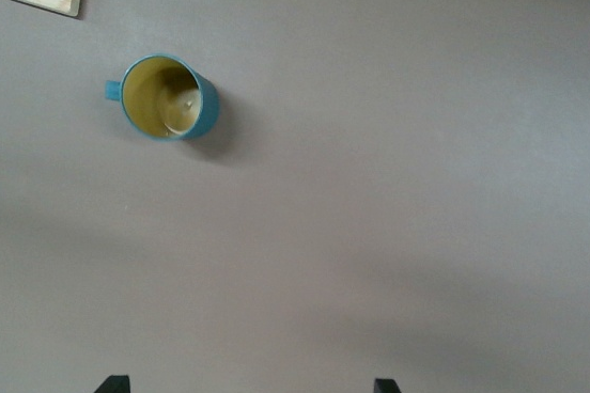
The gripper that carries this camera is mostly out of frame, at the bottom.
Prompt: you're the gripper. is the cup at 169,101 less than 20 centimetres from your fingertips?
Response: no

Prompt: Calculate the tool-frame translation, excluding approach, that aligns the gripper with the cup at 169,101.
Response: left 11.9 centimetres, up 18.0 centimetres

